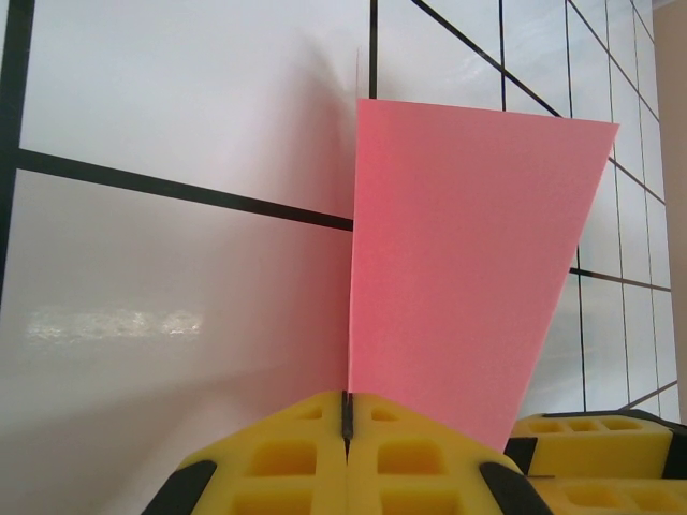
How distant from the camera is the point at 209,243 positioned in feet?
0.346

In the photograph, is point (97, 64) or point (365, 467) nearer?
point (365, 467)

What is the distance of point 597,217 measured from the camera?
0.315 meters

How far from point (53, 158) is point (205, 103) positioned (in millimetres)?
38

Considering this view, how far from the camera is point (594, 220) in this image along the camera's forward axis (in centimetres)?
30.9

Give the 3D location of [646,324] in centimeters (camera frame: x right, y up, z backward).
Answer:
(28.4, -6.0, -39.1)

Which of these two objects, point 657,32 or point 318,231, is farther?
point 657,32

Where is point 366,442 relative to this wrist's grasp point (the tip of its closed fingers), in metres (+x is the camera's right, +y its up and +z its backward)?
(0.003, 0.004, 0.024)

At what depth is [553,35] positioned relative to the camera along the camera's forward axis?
279 mm

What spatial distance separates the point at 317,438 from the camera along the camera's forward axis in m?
0.071

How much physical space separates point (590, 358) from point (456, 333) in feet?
0.733

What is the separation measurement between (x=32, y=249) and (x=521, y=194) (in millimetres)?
109

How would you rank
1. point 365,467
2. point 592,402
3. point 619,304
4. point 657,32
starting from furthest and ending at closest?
point 657,32
point 619,304
point 592,402
point 365,467

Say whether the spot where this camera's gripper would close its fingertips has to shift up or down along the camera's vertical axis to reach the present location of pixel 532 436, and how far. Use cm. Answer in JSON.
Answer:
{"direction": "down", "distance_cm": 2.4}

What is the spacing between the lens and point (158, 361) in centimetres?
9.5

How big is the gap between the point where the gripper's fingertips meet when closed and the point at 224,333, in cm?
3.7

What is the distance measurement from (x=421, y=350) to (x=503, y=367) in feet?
0.071

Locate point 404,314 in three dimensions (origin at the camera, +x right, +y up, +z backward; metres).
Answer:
(0.017, -0.015, -0.118)

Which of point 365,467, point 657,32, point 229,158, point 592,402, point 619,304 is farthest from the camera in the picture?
point 657,32

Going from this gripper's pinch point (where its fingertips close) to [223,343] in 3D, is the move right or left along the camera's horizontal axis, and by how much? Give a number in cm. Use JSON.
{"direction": "left", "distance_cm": 3.1}

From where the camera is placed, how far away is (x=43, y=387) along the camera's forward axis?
0.080 meters

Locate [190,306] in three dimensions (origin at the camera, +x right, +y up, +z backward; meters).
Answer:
(-0.036, -0.011, -0.101)

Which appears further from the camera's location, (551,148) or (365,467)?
(551,148)

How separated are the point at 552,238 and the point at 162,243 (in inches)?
3.72

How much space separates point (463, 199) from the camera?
112 millimetres

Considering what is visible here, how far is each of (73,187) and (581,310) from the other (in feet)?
0.949

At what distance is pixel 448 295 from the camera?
115 millimetres
